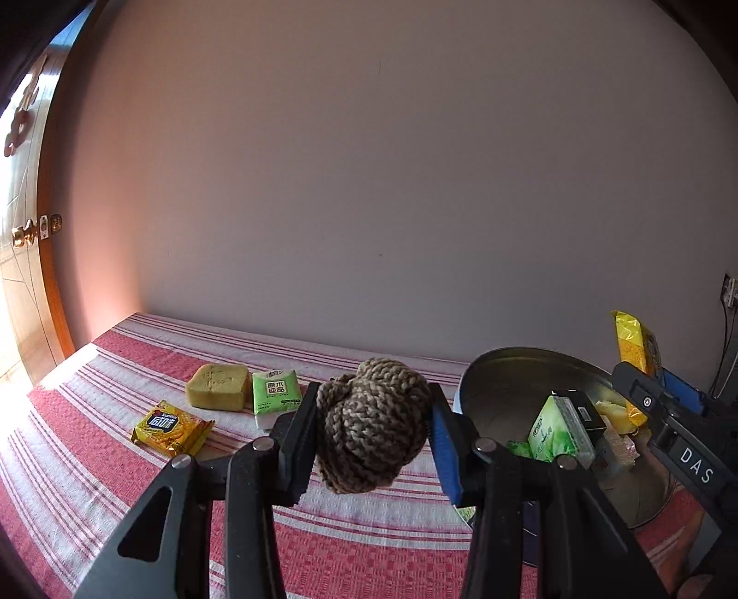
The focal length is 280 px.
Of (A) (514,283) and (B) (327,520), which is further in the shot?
(A) (514,283)

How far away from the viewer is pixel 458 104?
0.27 metres

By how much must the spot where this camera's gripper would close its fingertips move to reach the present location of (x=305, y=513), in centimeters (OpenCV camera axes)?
(-4.8, 11.1, 3.8)

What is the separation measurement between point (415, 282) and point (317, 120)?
25.0cm

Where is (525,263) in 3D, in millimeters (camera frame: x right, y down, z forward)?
(208, -71, 336)

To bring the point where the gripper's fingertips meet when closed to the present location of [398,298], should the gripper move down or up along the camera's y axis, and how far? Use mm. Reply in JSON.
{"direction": "up", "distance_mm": 58}

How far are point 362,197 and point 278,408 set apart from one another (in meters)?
0.26

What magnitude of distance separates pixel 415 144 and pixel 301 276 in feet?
0.75

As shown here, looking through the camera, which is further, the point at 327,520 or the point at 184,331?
the point at 184,331

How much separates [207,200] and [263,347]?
0.24 metres

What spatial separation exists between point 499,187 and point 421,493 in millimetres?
345

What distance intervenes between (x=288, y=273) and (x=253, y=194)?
0.12 metres

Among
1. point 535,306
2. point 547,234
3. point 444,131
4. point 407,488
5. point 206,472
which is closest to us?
point 206,472

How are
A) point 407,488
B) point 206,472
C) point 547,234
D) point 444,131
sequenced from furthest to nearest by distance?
point 547,234 → point 444,131 → point 407,488 → point 206,472

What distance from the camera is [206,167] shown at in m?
0.33

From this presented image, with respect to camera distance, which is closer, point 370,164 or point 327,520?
point 327,520

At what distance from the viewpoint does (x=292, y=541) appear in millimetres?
145

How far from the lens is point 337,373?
1.129 ft

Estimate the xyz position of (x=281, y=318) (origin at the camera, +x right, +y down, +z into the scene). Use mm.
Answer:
(-133, 2, 408)

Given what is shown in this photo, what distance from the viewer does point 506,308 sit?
0.36 meters

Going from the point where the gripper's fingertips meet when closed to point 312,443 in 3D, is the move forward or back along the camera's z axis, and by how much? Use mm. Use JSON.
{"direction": "back", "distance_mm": 44}

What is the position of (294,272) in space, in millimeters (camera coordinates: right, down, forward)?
(-104, -61, 378)

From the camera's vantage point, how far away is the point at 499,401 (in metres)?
0.30

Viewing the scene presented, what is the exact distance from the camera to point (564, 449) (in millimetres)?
146

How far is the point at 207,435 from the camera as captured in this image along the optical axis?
0.689 ft

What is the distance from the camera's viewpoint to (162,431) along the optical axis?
18.6cm

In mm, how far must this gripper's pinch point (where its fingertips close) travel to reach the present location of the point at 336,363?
238
